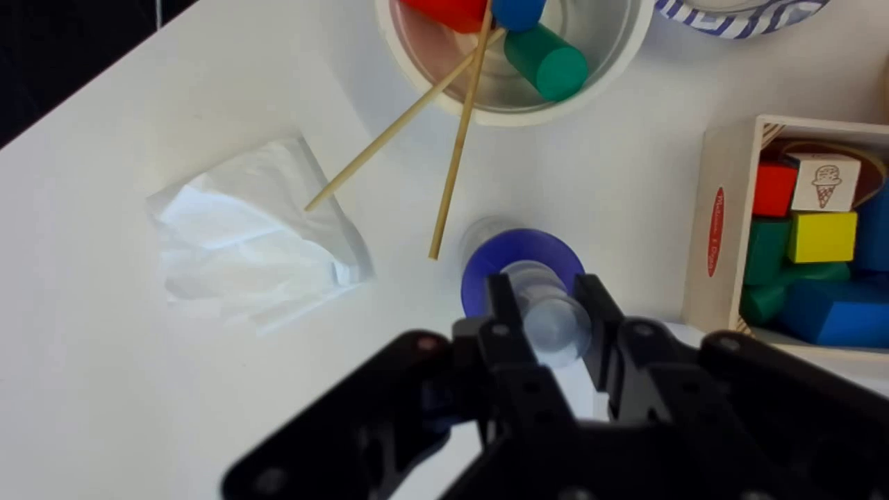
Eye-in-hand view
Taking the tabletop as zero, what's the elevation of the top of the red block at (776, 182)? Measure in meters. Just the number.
0.054

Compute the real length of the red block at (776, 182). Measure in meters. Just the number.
0.033

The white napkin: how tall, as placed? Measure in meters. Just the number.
0.030

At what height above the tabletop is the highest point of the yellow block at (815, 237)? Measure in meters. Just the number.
0.057

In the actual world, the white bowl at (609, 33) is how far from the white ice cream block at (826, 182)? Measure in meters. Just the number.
0.159

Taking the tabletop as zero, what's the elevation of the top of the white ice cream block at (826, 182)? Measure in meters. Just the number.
0.062

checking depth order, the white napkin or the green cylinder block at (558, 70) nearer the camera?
green cylinder block

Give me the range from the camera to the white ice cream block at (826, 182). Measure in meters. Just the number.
0.307

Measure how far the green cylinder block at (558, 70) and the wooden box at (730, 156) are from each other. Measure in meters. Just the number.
0.130

